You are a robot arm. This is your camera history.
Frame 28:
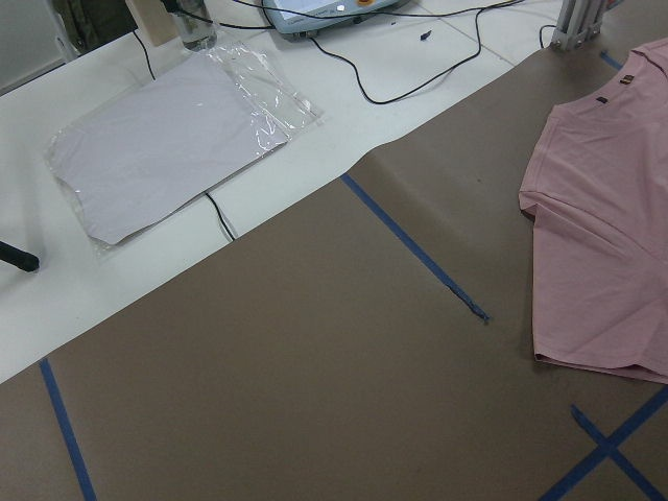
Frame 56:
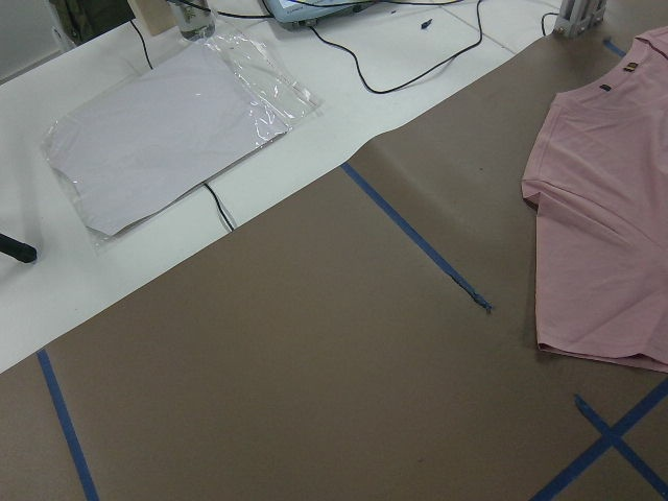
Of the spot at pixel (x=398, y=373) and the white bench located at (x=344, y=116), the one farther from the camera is the white bench located at (x=344, y=116).
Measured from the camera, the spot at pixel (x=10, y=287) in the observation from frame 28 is 708 millimeters away.
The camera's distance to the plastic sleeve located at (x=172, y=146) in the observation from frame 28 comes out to 810 millimeters.
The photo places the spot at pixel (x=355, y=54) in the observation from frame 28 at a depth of 894 millimeters.
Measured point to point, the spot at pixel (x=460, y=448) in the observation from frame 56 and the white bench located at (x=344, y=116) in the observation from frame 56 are 548 millimeters apart.
